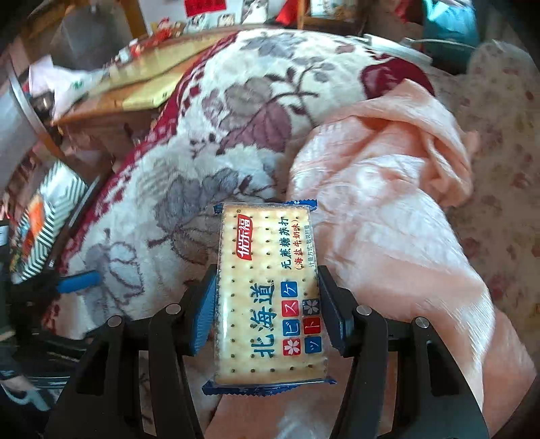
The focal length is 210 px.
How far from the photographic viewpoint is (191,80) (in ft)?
1.060

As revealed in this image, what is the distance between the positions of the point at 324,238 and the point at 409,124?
0.526 ft

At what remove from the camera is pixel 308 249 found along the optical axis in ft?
0.381

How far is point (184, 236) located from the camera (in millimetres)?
227

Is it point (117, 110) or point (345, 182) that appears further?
point (117, 110)

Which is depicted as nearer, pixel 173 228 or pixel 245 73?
pixel 173 228

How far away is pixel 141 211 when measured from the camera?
0.803 feet

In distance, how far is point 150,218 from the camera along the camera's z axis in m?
0.238

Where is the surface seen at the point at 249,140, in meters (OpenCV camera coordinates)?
(-0.028, -0.126, 0.312)

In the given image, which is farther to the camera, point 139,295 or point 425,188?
point 139,295

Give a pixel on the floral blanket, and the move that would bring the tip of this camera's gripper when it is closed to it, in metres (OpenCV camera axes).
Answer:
(176, 188), offset (-0.124, -0.080, 0.130)

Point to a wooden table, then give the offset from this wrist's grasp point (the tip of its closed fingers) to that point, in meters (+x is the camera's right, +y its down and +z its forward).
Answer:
(134, 78), offset (-0.529, -0.606, 0.426)

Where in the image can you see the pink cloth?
(387,188)

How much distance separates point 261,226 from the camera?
0.397 ft

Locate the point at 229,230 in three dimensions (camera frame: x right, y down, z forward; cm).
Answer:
(-2.2, 0.5, 11.8)

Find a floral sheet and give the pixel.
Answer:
(506, 152)

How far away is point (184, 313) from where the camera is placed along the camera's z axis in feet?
0.244

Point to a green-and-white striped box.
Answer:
(50, 216)

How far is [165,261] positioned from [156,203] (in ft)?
0.280

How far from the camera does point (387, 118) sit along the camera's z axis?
0.175m

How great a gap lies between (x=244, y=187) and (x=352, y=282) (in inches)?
7.37

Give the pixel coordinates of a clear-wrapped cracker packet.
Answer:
(268, 287)

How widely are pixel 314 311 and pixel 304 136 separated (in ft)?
0.806
